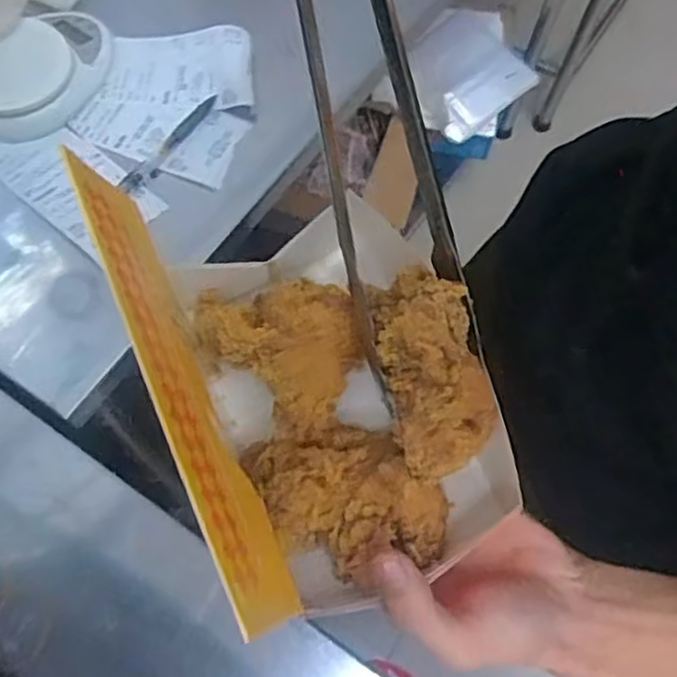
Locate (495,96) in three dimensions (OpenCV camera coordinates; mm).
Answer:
(304, -469, 1362)

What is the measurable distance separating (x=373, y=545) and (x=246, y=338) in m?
0.114

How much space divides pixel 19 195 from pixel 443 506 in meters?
0.467

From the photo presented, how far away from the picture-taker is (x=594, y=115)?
2248 millimetres

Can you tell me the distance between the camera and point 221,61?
65.6 centimetres

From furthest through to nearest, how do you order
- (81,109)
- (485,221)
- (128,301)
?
1. (485,221)
2. (81,109)
3. (128,301)

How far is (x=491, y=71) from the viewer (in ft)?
4.556

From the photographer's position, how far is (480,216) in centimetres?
193.0

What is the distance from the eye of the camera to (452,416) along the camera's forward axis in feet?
1.019

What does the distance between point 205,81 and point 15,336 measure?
0.290 metres

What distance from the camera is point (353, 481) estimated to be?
0.324m

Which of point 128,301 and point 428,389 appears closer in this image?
point 128,301

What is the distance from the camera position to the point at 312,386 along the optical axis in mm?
338

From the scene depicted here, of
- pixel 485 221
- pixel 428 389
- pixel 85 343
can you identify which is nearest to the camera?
pixel 428 389

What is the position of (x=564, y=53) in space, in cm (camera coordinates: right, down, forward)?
(50.6, -63.8, 157.6)

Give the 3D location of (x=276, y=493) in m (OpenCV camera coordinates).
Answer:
(-0.028, 0.070, 0.316)

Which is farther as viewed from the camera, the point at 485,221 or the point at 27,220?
the point at 485,221

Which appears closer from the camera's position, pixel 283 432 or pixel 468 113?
pixel 283 432

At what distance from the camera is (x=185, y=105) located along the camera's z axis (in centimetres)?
64.8

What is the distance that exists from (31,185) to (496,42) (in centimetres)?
112.2

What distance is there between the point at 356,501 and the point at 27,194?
0.443 meters

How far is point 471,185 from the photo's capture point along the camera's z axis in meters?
1.906

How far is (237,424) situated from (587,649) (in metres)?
0.203
